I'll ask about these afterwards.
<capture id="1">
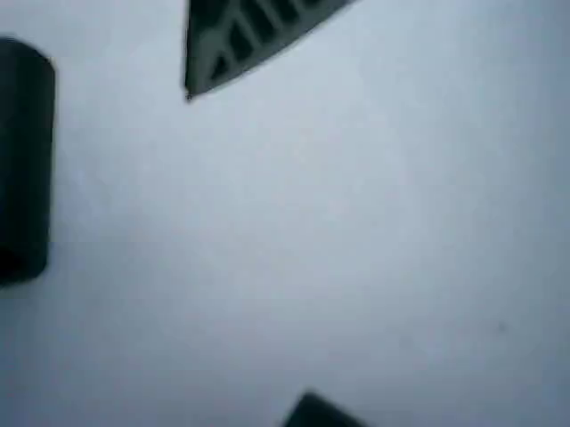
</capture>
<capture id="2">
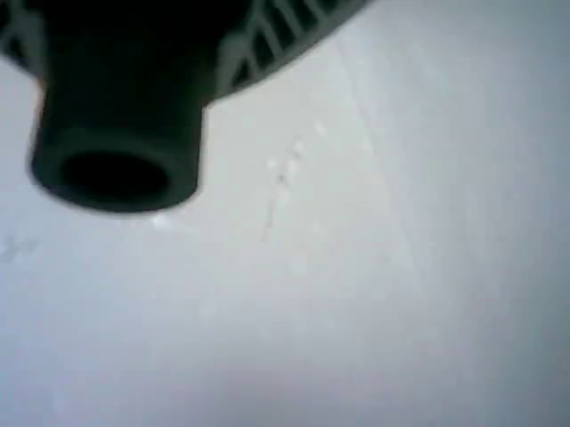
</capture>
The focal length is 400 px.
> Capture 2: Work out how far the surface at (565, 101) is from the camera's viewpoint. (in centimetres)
18.6 cm.
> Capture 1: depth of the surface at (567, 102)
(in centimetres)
17.0 cm.
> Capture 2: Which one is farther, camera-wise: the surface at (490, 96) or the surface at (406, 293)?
The surface at (406, 293).
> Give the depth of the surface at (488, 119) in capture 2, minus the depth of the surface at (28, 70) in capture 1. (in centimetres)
4.8 cm.
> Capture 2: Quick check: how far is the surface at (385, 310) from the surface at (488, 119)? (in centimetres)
11.5 cm.
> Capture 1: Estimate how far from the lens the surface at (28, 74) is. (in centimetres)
14.4 cm.
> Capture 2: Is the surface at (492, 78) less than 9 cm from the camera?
Nope.
